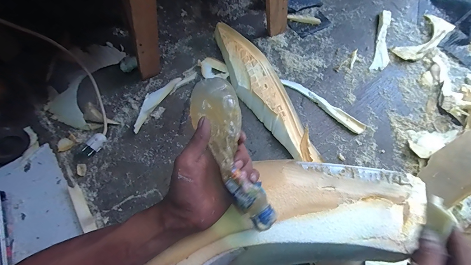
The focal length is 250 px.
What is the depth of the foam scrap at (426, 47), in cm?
79.6
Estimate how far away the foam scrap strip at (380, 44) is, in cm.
79.9
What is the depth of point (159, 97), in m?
0.713
